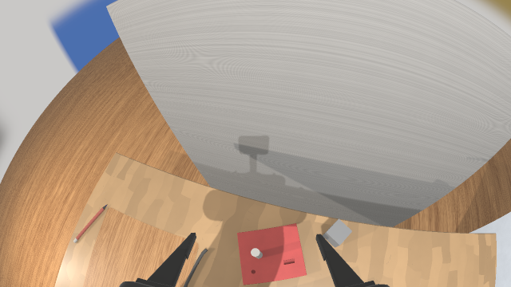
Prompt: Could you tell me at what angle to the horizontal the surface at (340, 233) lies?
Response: 0 deg

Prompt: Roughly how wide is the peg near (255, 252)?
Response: 1 cm

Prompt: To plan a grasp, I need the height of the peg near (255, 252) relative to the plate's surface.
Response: 5 cm

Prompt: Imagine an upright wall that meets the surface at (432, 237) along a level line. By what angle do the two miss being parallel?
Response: 90 deg

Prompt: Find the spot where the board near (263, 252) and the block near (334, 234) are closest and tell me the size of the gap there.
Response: 4 cm

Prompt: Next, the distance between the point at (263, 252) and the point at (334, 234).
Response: 11 cm

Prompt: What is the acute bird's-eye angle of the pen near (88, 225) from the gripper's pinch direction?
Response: 50 deg

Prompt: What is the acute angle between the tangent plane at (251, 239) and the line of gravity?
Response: 90 deg

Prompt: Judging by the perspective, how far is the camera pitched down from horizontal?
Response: 53 deg

